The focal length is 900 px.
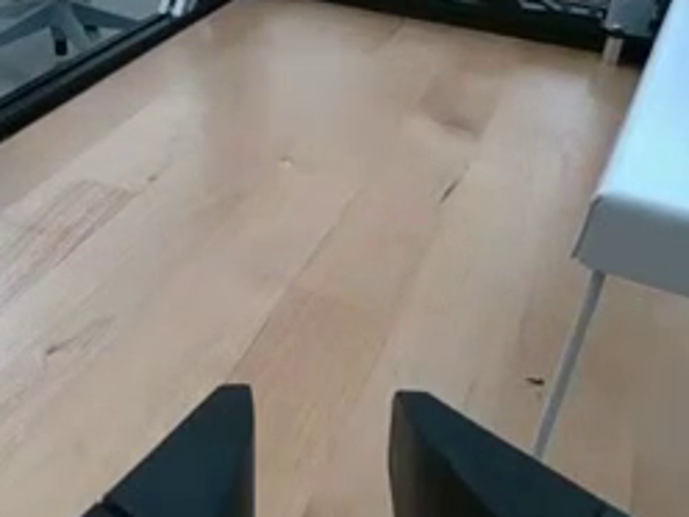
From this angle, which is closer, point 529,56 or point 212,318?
point 212,318

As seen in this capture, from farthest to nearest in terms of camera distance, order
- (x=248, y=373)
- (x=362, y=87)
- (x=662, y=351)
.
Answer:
1. (x=362, y=87)
2. (x=662, y=351)
3. (x=248, y=373)

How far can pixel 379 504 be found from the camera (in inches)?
11.13

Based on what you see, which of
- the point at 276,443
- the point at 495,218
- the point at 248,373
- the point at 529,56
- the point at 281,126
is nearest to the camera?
the point at 276,443

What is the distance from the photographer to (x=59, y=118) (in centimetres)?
50.2

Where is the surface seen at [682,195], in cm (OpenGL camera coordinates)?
(4.8, 0.9, -13.5)

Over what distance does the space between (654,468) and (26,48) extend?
2.864 meters

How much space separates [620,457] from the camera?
319 mm

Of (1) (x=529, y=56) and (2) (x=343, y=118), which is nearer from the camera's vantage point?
(2) (x=343, y=118)

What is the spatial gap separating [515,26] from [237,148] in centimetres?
31.9

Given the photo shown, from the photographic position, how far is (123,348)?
331 millimetres

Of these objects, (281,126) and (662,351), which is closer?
(662,351)

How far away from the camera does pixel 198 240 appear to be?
15.91 inches

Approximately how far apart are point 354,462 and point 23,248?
0.182 metres

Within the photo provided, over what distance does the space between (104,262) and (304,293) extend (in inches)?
3.42

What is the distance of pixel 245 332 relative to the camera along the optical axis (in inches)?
13.81

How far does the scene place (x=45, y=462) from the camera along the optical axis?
0.277 meters

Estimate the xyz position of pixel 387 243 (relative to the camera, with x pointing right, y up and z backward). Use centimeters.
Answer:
(1.8, 0.7, -42.2)

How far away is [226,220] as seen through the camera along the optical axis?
0.422m

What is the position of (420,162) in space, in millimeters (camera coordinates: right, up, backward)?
(40, 52, -501)

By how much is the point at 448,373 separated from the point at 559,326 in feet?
0.205

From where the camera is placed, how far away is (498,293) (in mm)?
398

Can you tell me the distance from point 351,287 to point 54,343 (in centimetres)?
12.6
